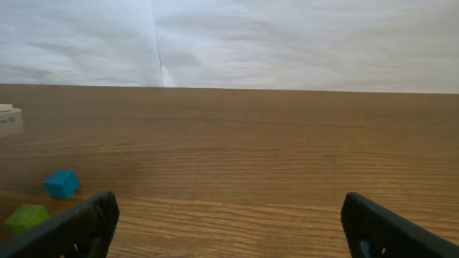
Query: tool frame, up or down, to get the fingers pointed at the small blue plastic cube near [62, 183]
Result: down
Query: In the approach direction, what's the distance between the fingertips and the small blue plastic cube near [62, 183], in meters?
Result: about 0.165 meters
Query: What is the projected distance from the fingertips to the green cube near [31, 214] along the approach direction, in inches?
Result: about 4.3 inches
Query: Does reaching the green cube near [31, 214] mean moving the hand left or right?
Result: left
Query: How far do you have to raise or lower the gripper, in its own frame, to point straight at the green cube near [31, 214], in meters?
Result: 0.134 meters down
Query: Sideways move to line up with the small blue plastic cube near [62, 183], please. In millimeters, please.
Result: 225 millimeters to the left
